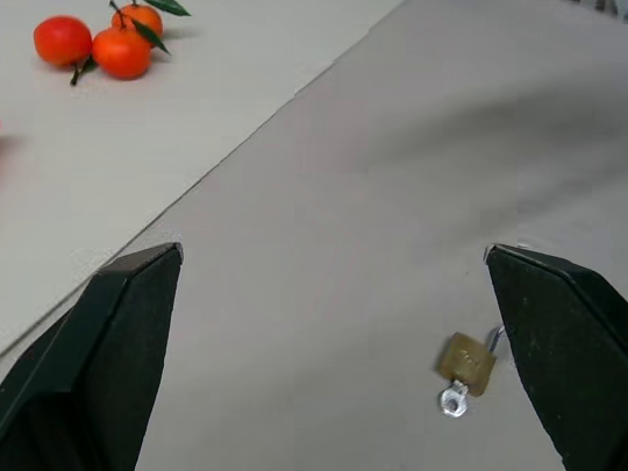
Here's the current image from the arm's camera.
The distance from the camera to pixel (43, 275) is 23.0 centimetres.
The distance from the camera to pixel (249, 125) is 32.8 centimetres.
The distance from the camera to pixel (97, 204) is 26.3 centimetres.
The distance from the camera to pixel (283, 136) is 32.7 centimetres.
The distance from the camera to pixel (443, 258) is 27.1 centimetres.
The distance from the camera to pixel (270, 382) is 20.8 centimetres.
